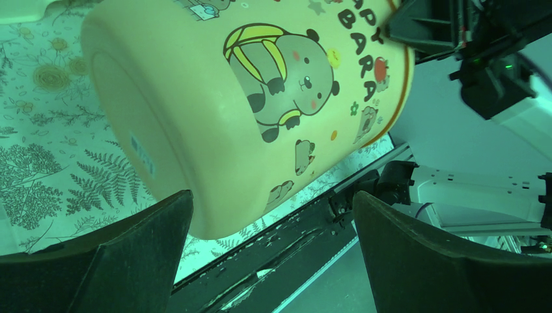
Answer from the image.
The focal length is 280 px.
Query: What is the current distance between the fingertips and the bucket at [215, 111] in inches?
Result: ~2.2 inches
